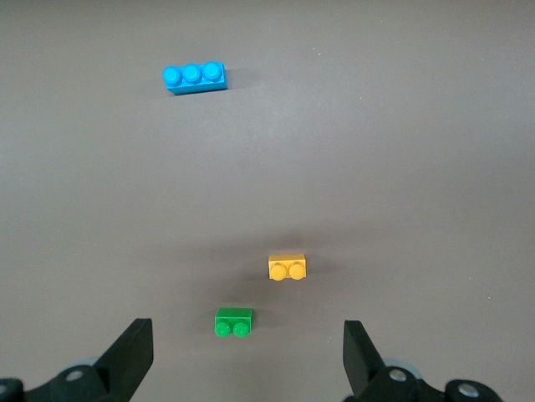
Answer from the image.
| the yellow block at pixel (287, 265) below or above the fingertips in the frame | above |
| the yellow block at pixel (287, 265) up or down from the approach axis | down |
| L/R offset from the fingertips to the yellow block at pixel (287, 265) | 1.5 in right |
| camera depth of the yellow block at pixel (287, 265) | 21.9 in |
